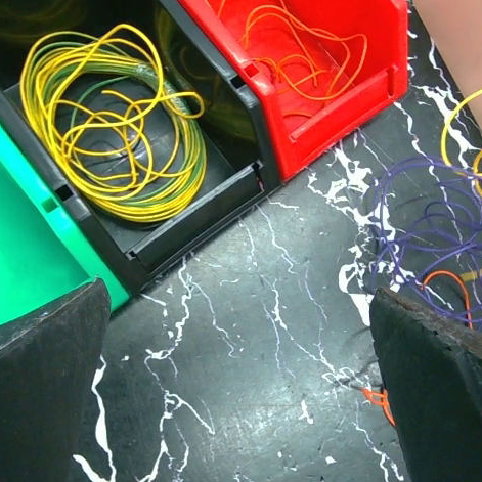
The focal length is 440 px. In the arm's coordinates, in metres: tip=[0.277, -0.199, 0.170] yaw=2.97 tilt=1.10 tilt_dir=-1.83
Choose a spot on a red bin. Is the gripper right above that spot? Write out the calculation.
Red bin: at (357, 30)
Going straight down, the gripper lands at: (200, 316)
Gap right in the image ~ 0.102 m
Gap up in the image ~ 0.195 m
Image right, in the arm's axes = (cos(yaw), sin(yaw)) = (cos(2.97), sin(2.97)) = (-0.985, 0.171)
Image up, in the arm's axes = (-sin(yaw), cos(yaw)) = (-0.171, -0.985)
Move = gap right * image right + gap up * image up = 0.102 * (-0.985, 0.171) + 0.195 * (-0.171, -0.985) = (-0.134, -0.175) m
Target = tip + move = (0.277, -0.199) + (-0.134, -0.175) = (0.143, -0.374) m
Length of the move = sqrt((-0.134)**2 + (-0.175)**2) = 0.220 m
Lined up (within 0.02 m)? 0.220 >= 0.02, so no
